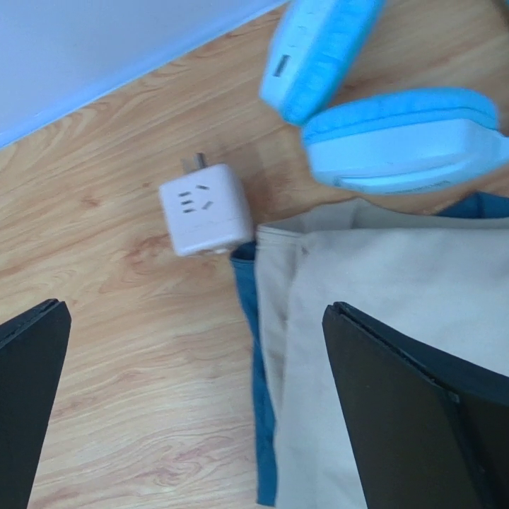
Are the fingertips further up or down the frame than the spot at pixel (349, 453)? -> up
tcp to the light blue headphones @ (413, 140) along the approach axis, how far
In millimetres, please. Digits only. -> 136
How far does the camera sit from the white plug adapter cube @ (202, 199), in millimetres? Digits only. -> 335
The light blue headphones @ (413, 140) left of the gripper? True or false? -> false
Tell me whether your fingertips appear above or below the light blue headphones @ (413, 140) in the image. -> below
